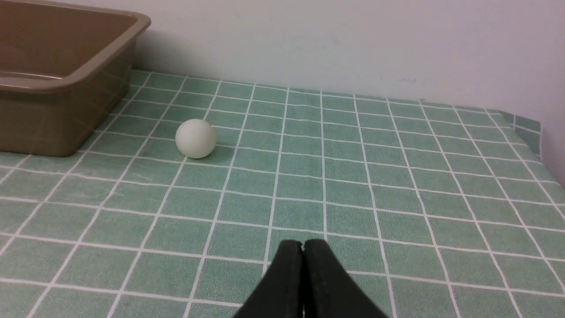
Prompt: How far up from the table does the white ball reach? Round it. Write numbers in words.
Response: four centimetres

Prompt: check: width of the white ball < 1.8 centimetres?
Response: no

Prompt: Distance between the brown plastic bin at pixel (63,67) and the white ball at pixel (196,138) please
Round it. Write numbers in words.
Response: twenty-five centimetres

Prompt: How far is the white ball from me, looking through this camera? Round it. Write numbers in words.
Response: forty centimetres

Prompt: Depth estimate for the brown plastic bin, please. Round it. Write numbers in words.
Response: fifty-two centimetres

